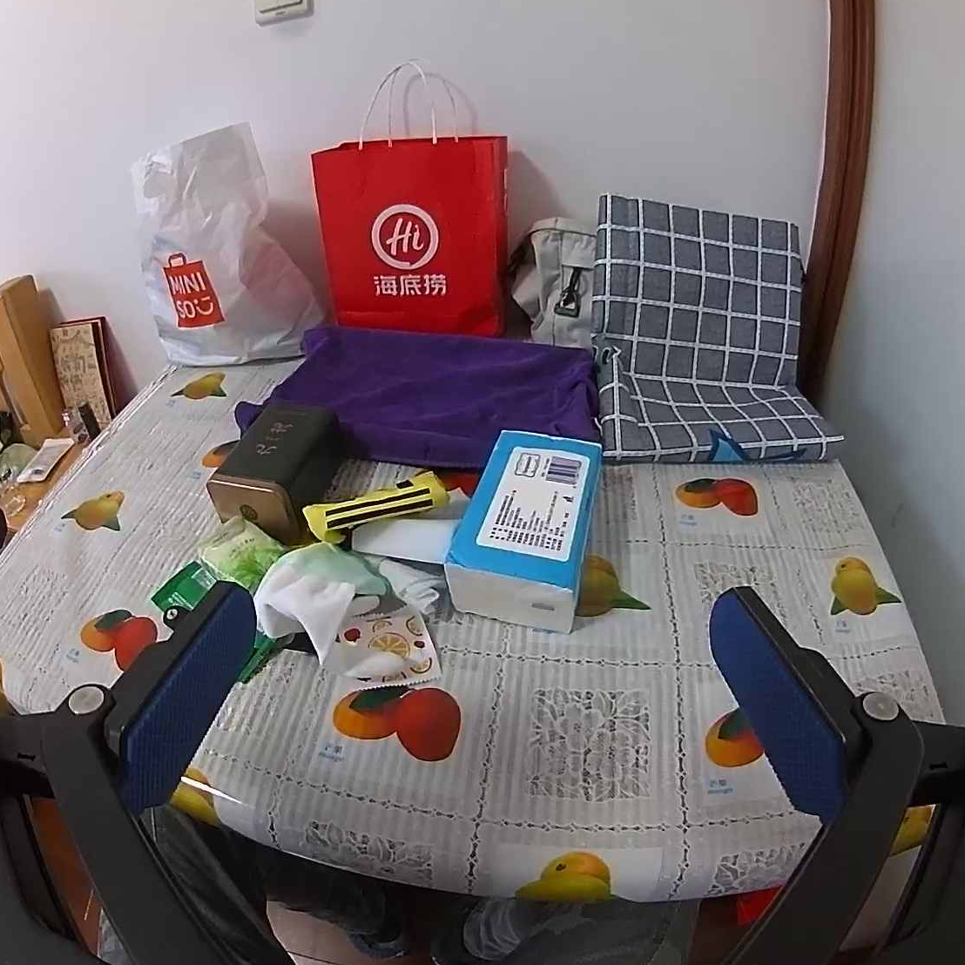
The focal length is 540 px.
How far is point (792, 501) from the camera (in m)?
0.464
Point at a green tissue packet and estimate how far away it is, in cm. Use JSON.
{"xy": [238, 552], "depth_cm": 38.9}
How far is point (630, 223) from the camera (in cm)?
56.8
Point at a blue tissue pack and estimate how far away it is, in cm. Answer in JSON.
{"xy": [529, 530], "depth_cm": 36.9}
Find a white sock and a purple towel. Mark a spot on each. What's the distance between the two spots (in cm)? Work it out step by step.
White sock: at (316, 600), depth ≈ 32.4 cm
Purple towel: at (438, 391), depth ≈ 61.7 cm
Offset across the image ≈ 16.6 cm
Depth offset = 61.7 - 32.4 = 29.3 cm
Total distance = √(offset across the image² + depth offset²) = √(16.6² + 29.3²) = 33.7 cm
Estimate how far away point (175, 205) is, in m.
0.530
